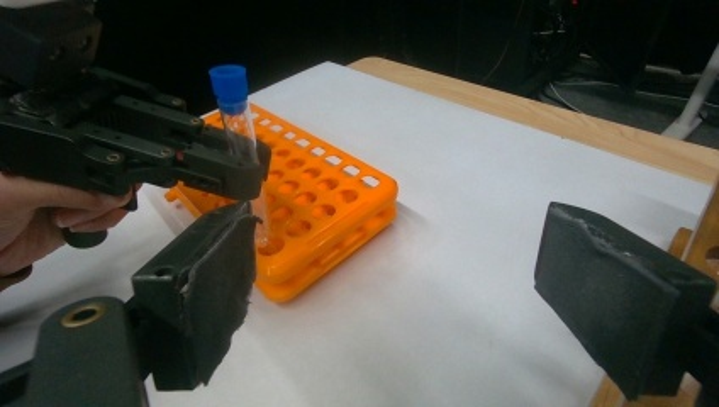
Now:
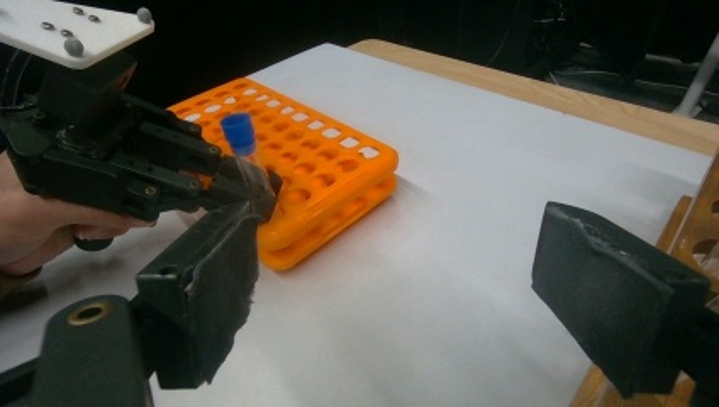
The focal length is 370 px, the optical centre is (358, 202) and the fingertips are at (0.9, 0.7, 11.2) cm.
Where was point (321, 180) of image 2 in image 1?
[322, 210]
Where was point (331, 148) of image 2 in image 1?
[332, 176]
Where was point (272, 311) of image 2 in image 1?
[272, 341]
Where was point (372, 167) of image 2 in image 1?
[372, 196]
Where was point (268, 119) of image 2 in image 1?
[271, 145]
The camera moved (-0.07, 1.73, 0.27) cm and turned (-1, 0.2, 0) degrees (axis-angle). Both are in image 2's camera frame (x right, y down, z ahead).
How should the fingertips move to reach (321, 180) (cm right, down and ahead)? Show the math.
Match in image 1: (322, 210)
Lens distortion: small
With the camera's turn undone = (322, 210) rotated by (1, -0.2, 0) degrees = (321, 204)
Parallax in y = 204 - 180 = 24 px
Pixels from centre = 204 - 202 = 2 px
Depth = (focal length * move down - pixels from centre * move ahead) / parallax = (370 * 1.73 - 2 * 0.27) / 24 = (640.1 - 0.54) / 24 = 639.56 / 24 = 26.6 cm
Right of the camera = (x - centre x) * depth / focal length = (321 - 358) * 26.6 / 370 = -2.7 cm
Down from the camera = (y - centre y) * depth / focal length = (180 - 202) * 26.6 / 370 = -1.6 cm
Offset = (right, down, depth) - fingertips = (-2.7, -1.6, 26.6) - (0.9, 0.7, 11.2) = (-3.6, -2.3, 15.4) cm
Between the fingers? no
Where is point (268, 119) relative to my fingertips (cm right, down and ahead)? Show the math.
Match in image 1: (271, 145)
Lens distortion: small
With the camera's turn undone = (271, 145) rotated by (1, -0.2, 0) degrees = (269, 138)
Parallax in y = 138 - 119 = 19 px
Pixels from centre = 138 - 202 = -64 px
Depth = (focal length * move down - pixels from centre * move ahead) / parallax = (370 * 1.73 - (-64) * 0.27) / 19 = (640.1 - (-17.28)) / 19 = 657.38 / 19 = 34.6 cm
Right of the camera = (x - centre x) * depth / focal length = (268 - 358) * 34.6 / 370 = -8.4 cm
Down from the camera = (y - centre y) * depth / focal length = (119 - 202) * 34.6 / 370 = -7.8 cm
Offset = (right, down, depth) - fingertips = (-8.4, -7.8, 34.6) - (0.9, 0.7, 11.2) = (-9.3, -8.5, 23.4) cm
Between the fingers? no
